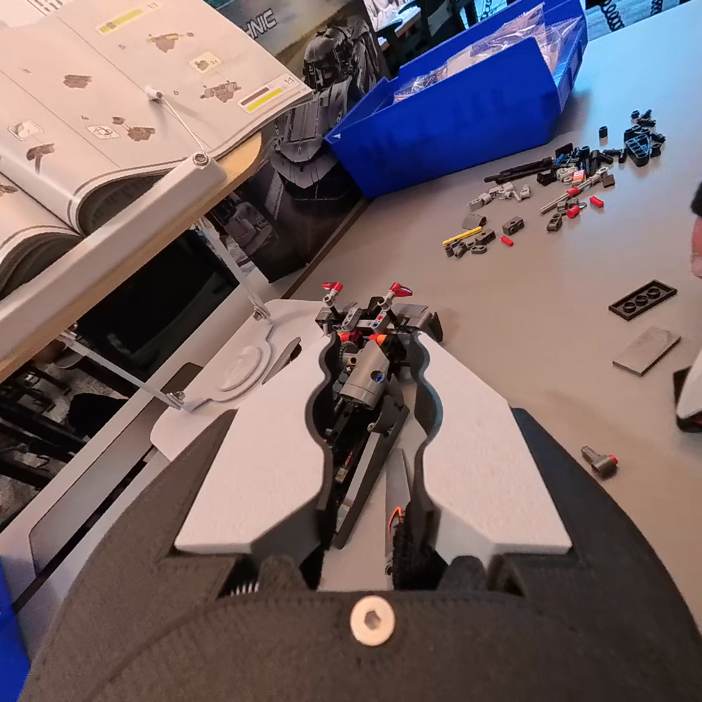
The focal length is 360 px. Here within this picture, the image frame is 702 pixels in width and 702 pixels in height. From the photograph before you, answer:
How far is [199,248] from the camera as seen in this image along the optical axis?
119.9cm

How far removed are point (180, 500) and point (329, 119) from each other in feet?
1.933

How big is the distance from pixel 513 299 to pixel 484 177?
0.767 ft

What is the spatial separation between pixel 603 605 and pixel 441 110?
49.2 centimetres

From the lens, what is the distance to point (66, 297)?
266 millimetres

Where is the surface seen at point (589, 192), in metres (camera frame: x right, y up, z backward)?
(0.212, 0.139, -0.310)

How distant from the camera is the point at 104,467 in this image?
0.432 meters

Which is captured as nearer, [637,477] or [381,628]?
[381,628]

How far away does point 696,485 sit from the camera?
0.140 m

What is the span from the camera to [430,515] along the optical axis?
67mm

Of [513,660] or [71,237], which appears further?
[71,237]

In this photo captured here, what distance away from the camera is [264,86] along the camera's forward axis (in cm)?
34.4

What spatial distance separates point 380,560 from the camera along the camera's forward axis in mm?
190

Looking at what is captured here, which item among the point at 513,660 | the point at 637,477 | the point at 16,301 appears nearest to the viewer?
the point at 513,660

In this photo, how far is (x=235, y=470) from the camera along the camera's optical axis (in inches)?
3.03

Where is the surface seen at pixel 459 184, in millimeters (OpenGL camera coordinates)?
(138, 205, -450)

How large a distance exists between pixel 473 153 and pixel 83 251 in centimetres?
42.1

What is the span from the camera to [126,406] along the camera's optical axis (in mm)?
514

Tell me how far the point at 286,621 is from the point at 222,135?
14.37 inches

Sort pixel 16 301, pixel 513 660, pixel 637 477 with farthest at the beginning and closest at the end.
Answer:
pixel 16 301
pixel 637 477
pixel 513 660

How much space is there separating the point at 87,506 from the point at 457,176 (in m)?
0.580

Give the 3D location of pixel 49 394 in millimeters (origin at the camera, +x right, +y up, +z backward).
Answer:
(-2382, -364, -3015)
